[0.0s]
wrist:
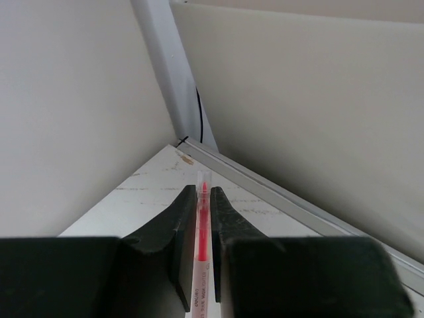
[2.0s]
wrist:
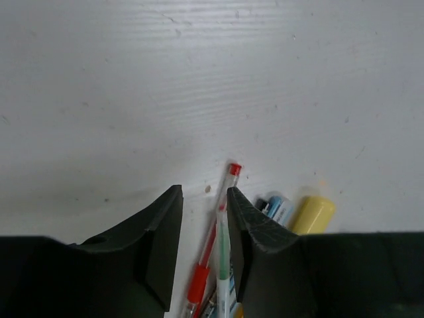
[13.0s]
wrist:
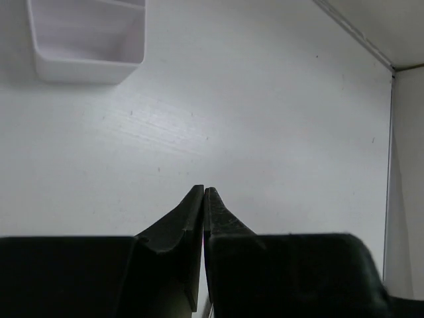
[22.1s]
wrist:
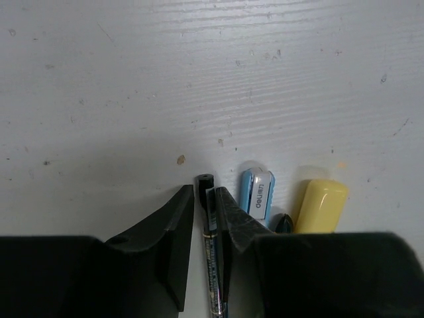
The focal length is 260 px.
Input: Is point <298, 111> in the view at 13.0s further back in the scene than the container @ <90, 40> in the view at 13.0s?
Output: yes
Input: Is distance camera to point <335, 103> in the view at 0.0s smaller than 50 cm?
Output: yes
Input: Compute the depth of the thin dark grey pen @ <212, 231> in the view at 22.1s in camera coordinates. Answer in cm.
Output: 15.4 cm
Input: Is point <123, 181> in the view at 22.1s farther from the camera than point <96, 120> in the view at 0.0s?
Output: no
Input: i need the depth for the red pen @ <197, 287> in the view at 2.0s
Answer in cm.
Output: 20.6 cm
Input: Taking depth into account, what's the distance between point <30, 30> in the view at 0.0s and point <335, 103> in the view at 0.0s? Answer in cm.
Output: 34.0 cm
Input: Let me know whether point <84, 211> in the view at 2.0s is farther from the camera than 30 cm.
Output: no
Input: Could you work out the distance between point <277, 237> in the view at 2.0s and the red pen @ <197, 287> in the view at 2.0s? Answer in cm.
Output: 15.5 cm
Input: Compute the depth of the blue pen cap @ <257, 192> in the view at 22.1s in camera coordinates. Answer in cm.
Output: 14.9 cm
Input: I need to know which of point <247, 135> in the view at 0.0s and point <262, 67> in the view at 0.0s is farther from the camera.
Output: point <247, 135> in the view at 0.0s
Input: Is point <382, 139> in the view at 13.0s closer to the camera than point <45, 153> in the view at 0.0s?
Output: no
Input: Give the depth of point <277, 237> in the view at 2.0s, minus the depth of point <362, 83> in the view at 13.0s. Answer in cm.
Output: -60.5 cm
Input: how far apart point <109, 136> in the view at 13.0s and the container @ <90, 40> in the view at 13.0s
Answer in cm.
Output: 10.7 cm
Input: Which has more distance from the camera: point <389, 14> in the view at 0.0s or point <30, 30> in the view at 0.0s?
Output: point <30, 30> in the view at 0.0s
